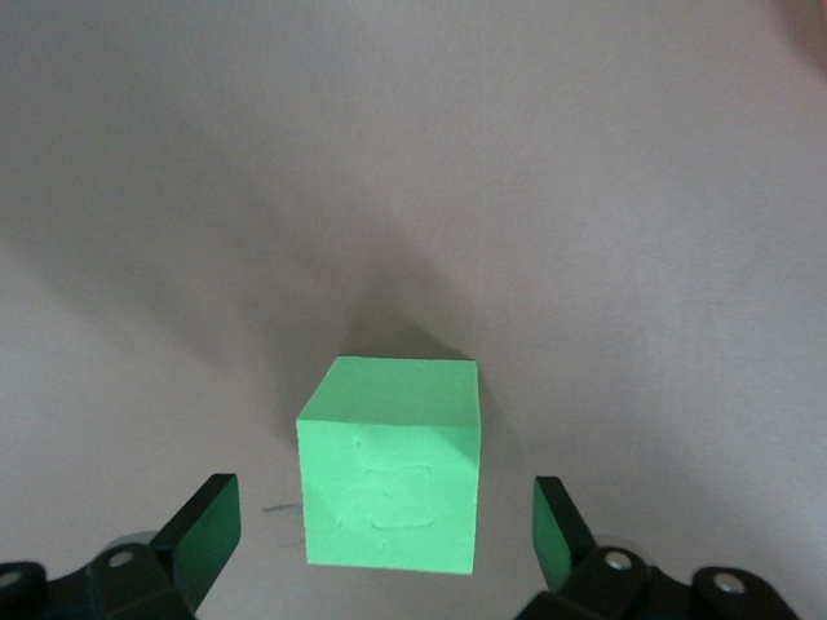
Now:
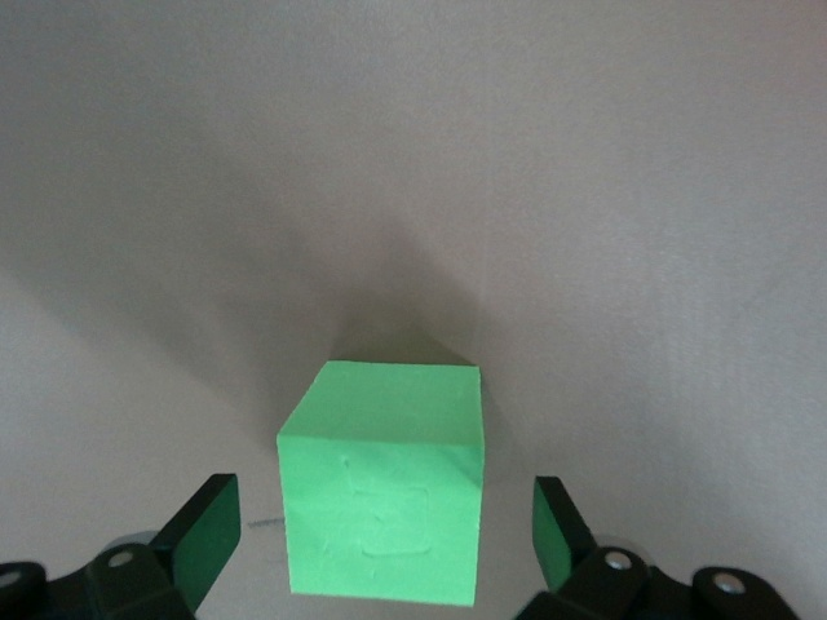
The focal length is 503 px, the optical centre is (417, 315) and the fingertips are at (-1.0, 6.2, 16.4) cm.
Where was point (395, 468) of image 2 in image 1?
[402, 448]
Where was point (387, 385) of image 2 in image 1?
[392, 377]
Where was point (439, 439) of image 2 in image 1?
[441, 422]
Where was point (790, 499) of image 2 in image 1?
[762, 482]
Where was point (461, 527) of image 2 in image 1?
[461, 501]
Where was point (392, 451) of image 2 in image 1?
[398, 433]
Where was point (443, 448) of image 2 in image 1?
[444, 430]
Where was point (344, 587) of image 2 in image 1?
[356, 557]
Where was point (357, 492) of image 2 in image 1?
[367, 470]
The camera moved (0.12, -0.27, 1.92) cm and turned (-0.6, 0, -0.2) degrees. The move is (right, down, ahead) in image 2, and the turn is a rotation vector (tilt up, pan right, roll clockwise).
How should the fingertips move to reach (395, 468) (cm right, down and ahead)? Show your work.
Same point in image 1: (402, 448)
Lens distortion: small
Corrected for the turn = (402, 448) rotated by (0.6, 0, 0.2) degrees = (402, 442)
Disparity in y = 442 - 468 = -26 px
Pixels from centre = 442 - 315 = 127 px
Depth = (focal length × move down - pixels from centre × move ahead) / disparity = (503 × (-0.27) - 127 × 1.92) / (-26) = (-135.81 - 243.84) / (-26) = -379.65 / (-26) = 14.6 cm
Right of the camera = (x - centre x) × depth / focal length = (395 - 417) × 14.6 / 503 = -0.6 cm
Down from the camera = (y - centre y) × depth / focal length = (468 - 315) × 14.6 / 503 = 4.4 cm
From the fingertips = (right, down, depth) - fingertips = (-0.6, 4.4, 14.6) - (-1.0, 6.2, 16.4) = (0.4, -1.8, -1.8) cm
Between the fingers? no
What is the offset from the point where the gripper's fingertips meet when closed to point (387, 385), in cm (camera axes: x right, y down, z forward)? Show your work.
Same point in image 1: (392, 377)
Lens distortion: small
Corrected for the turn = (392, 377) rotated by (0.6, 0, 0.2) degrees = (392, 372)
Disparity in y = 372 - 385 = -13 px
Pixels from centre = 372 - 315 = 57 px
Depth = (focal length × move down - pixels from centre × move ahead) / disparity = (503 × (-0.27) - 57 × 1.92) / (-13) = (-135.81 - 109.44) / (-13) = -245.25 / (-13) = 18.9 cm
Right of the camera = (x - centre x) × depth / focal length = (387 - 417) × 18.9 / 503 = -1.1 cm
Down from the camera = (y - centre y) × depth / focal length = (385 - 315) × 18.9 / 503 = 2.6 cm
From the fingertips = (right, down, depth) - fingertips = (-1.1, 2.6, 18.9) - (-1.0, 6.2, 16.4) = (-0.1, -3.6, 2.5) cm
Between the fingers? no
